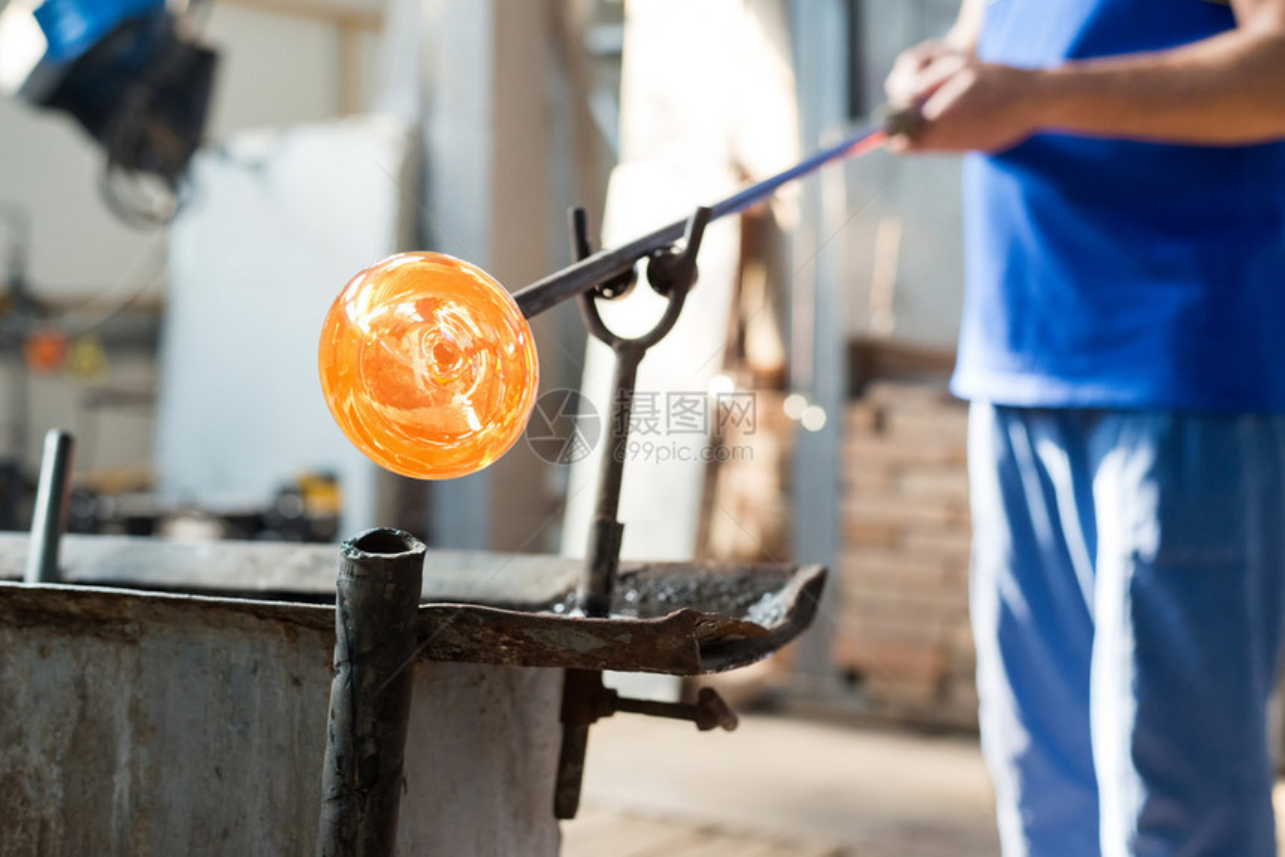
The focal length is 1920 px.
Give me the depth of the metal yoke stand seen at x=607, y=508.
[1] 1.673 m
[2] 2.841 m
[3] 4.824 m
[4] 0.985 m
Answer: [1] 1.673 m
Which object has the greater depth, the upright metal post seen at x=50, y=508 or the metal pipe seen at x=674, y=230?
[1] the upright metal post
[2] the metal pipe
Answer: [1] the upright metal post
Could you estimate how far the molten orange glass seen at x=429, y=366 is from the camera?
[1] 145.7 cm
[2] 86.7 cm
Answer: [1] 145.7 cm
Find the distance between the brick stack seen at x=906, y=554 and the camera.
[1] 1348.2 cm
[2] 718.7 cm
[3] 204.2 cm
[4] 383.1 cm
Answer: [4] 383.1 cm
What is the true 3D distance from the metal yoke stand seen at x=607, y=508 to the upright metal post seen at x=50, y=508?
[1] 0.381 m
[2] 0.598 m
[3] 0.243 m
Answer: [2] 0.598 m
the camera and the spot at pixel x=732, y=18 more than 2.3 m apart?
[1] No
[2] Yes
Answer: [2] Yes
